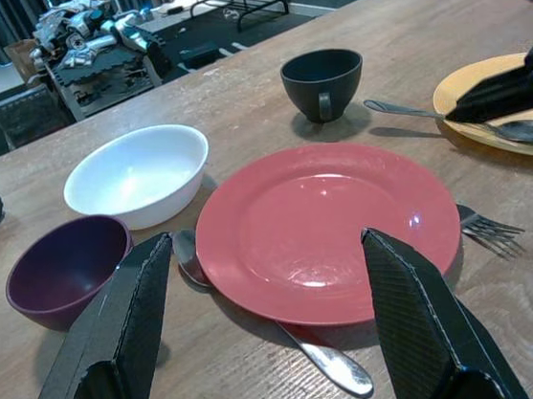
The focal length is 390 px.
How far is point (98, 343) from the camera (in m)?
0.069
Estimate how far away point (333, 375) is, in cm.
24.3
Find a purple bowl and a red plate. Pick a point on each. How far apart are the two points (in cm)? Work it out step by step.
Purple bowl: pixel (55, 278), depth ≈ 32.5 cm
Red plate: pixel (280, 250), depth ≈ 33.2 cm
Difference in the image plane ≈ 19.0 cm
Depth difference = 33.2 - 32.5 = 0.7 cm
Straight-line distance = √(difference in the image plane² + depth difference²) = √(19.0² + 0.7²) = 19.0 cm
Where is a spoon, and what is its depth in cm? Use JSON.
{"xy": [336, 365], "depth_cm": 24.7}
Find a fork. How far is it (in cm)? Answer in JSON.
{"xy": [496, 235], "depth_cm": 29.4}
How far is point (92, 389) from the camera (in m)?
0.065
